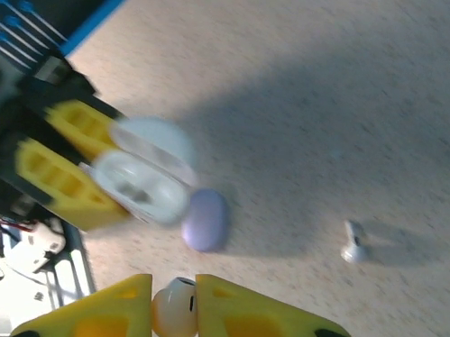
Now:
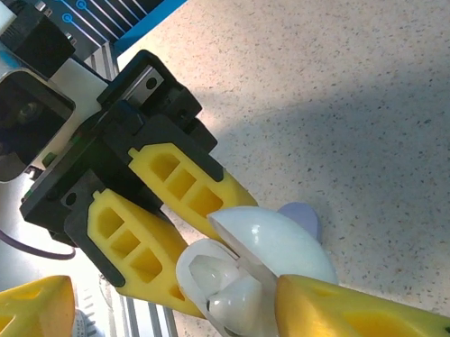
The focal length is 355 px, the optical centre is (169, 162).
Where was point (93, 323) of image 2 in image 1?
out of view
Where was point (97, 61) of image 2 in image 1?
hidden
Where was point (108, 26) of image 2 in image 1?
[30, 55]
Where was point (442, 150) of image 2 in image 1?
[318, 125]
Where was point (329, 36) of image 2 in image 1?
[223, 41]
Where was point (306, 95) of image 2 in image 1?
[207, 94]
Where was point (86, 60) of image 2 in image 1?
hidden
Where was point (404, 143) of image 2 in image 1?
[289, 123]
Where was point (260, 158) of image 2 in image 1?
hidden
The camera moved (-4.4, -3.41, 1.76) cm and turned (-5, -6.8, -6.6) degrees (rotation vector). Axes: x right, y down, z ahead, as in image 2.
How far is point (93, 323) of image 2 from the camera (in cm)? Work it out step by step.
Match in image 1: out of view, so can't triangulate
Estimated depth ≈ 42.9 cm
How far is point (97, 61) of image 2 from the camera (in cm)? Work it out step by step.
Match in image 1: hidden, so can't triangulate
Estimated depth ≈ 68.2 cm
